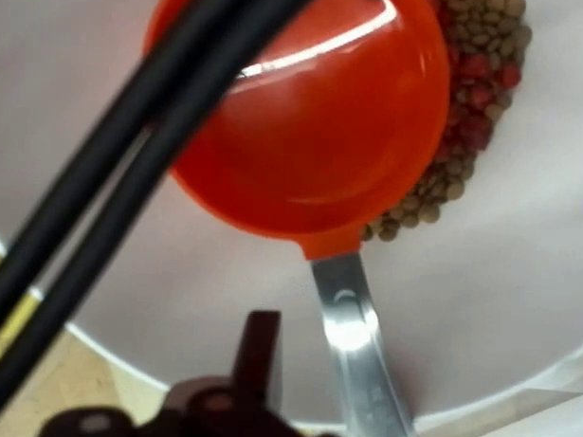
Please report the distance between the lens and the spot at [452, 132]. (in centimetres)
20.4
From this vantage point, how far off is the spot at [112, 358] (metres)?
0.172
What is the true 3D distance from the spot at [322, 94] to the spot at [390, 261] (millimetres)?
58
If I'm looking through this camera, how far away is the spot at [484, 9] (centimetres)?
18.8
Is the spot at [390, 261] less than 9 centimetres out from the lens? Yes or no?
No.
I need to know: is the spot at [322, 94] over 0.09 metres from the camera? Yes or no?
Yes.
